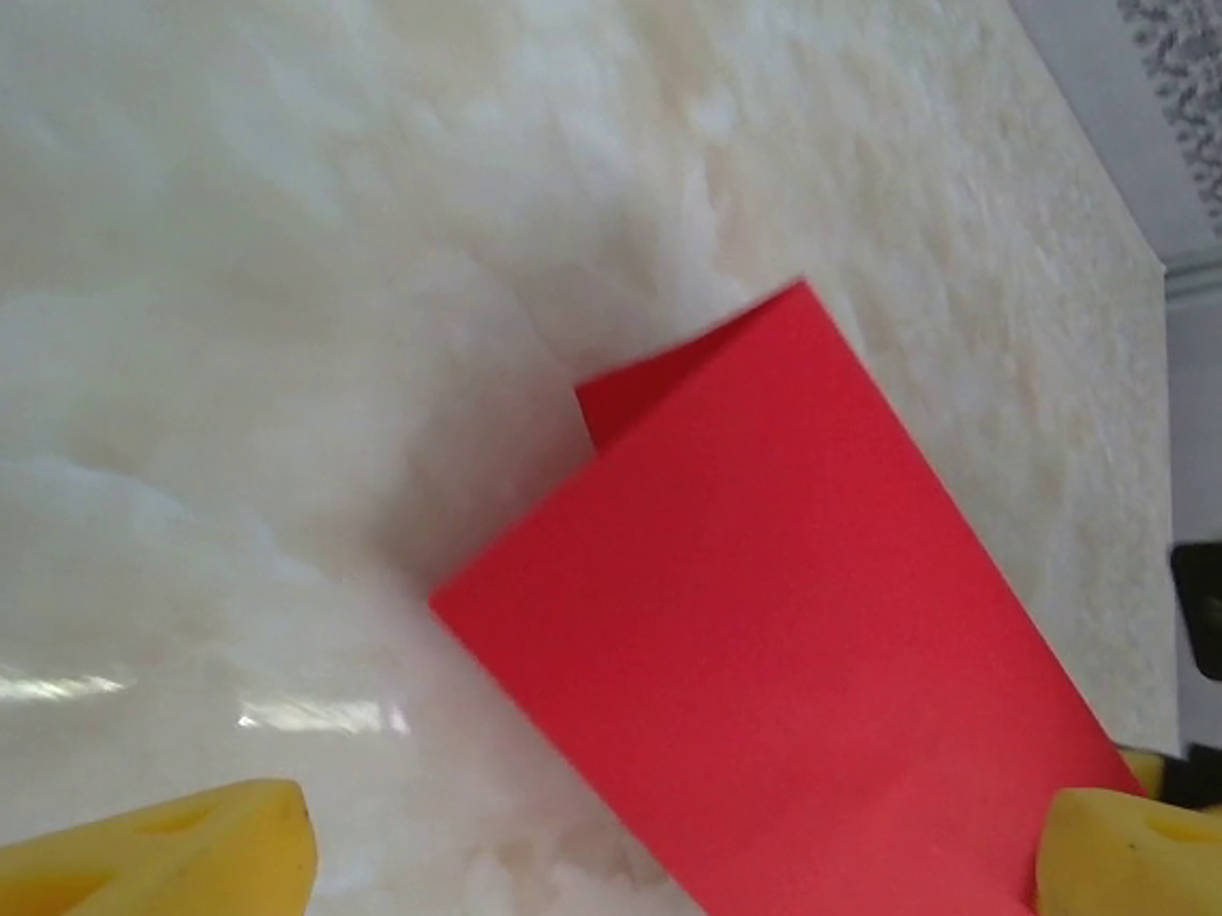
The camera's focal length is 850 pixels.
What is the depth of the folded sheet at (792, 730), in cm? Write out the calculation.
True size: about 9.3 cm
Edge pixels: (636, 837), (1006, 585)
Size in pixels = sqrt((1006 - 636)^2 + (837 - 585)^2) = 448 px
Distance from the camera = focal length * true size / size in pixels = 850 * 9.3 / 448 = 17.6 cm
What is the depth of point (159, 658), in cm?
13.3
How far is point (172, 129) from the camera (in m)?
0.14
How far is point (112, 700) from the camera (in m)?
0.13
